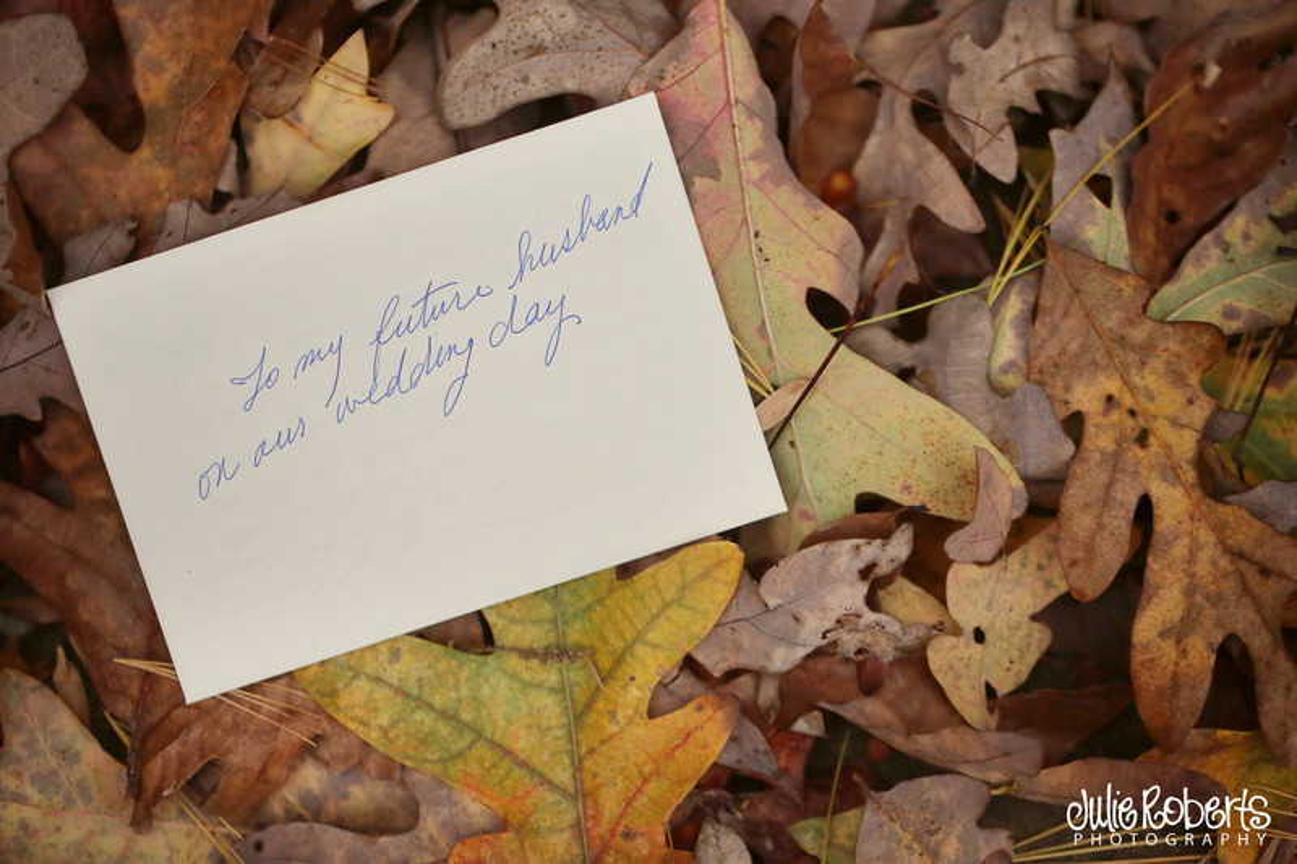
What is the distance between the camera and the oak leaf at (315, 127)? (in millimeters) About 256 millimeters
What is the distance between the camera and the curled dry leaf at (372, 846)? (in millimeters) About 250 millimeters
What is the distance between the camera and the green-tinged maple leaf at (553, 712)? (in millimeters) About 243 millimeters
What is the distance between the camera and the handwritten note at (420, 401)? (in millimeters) About 256 millimeters
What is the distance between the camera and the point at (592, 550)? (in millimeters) About 252 millimeters
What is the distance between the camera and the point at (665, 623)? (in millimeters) About 242 millimeters
